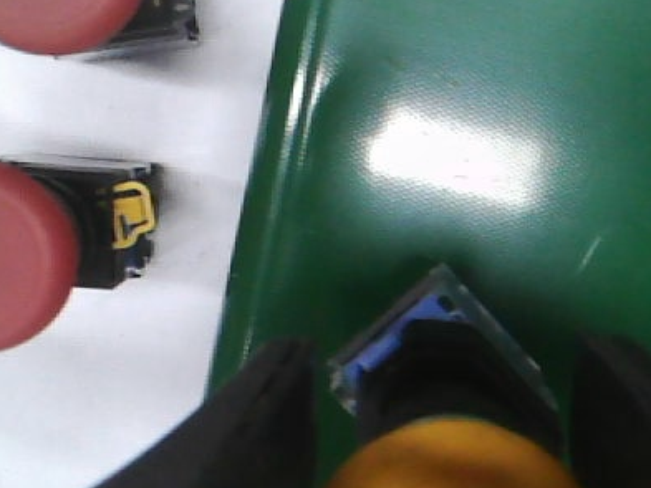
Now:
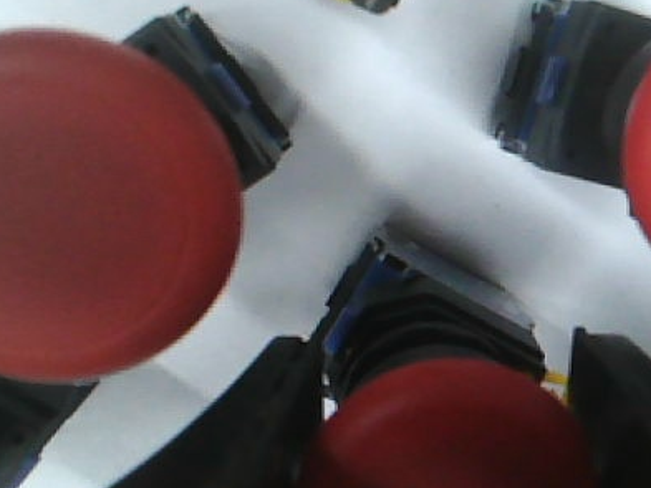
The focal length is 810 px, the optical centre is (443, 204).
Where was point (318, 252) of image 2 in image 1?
out of view
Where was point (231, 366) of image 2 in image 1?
out of view
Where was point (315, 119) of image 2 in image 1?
out of view
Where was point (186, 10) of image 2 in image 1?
out of view
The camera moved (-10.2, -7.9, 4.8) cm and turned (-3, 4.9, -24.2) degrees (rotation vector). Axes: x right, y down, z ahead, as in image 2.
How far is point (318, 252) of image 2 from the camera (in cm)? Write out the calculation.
In image 1: out of view, so can't triangulate
Depth ≈ 16.8 cm
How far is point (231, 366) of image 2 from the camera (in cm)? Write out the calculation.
In image 1: out of view, so can't triangulate
Depth ≈ 17.1 cm
